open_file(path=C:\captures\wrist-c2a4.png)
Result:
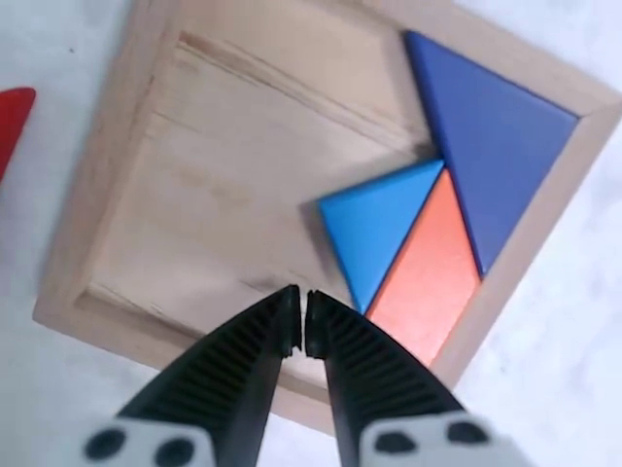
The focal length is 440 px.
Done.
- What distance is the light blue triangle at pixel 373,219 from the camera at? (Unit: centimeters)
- 11.3cm.
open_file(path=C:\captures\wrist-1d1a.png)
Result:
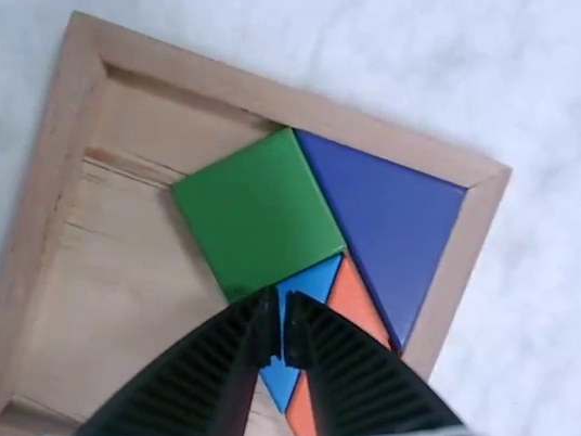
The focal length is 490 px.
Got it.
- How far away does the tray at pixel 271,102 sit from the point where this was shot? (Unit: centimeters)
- 12.6cm.
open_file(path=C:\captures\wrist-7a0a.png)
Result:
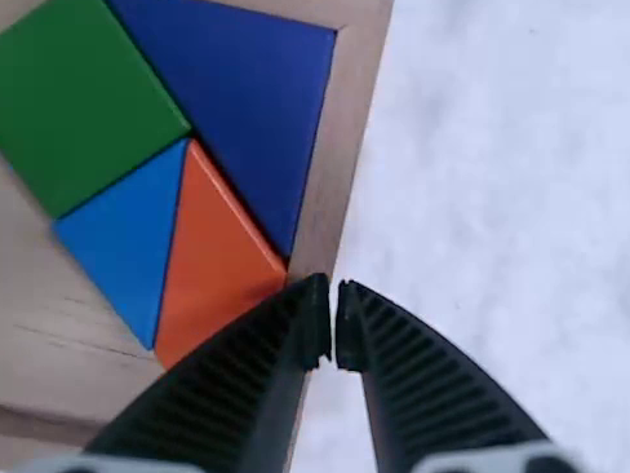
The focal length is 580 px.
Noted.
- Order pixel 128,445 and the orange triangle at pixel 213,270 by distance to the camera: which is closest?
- Pixel 128,445.
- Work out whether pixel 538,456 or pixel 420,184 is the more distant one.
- Pixel 420,184.
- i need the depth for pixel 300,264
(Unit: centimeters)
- 12.4cm.
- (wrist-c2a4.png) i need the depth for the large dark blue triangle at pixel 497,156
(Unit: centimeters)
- 11.0cm.
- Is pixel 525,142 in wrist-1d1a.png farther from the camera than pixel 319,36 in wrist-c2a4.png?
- Yes.
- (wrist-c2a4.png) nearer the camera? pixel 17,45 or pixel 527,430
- Pixel 17,45.
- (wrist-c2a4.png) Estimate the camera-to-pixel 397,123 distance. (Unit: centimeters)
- 11.3cm.
